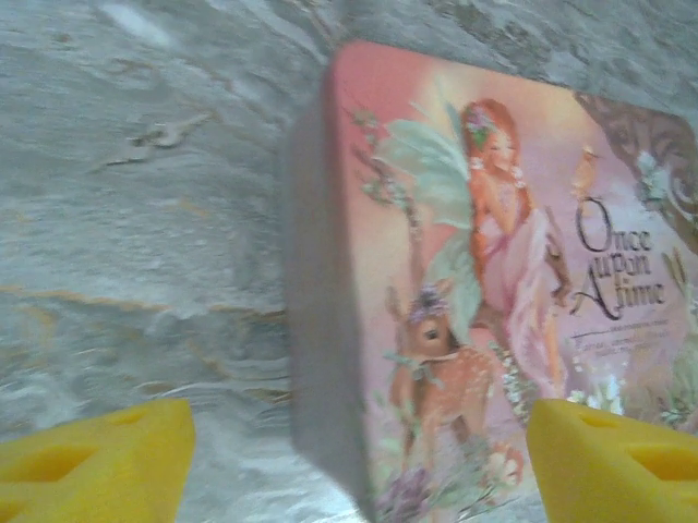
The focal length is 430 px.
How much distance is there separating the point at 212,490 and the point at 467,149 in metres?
0.188

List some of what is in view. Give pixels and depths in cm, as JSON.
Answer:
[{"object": "box", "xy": [469, 274], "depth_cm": 16.7}]

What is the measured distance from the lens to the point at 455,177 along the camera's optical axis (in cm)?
17.0

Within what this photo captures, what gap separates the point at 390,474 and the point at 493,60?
296mm

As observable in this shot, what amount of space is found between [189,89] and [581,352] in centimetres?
22.7

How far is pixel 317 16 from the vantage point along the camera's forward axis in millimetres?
254

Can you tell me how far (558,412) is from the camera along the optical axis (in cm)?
8.1

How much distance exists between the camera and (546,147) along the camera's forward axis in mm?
198

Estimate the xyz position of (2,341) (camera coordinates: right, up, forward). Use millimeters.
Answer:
(-140, -32, 168)

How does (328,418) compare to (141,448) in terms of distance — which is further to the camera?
(328,418)

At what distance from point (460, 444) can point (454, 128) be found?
12.2cm

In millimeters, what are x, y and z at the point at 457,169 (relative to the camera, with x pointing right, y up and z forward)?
(41, 37, 171)

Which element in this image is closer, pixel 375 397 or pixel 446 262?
pixel 375 397

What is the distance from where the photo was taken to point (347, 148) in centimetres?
15.0

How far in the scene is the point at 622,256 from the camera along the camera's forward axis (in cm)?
21.3

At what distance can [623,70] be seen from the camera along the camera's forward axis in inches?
15.37

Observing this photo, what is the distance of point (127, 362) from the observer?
7.33 inches

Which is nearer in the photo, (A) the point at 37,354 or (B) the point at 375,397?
(B) the point at 375,397
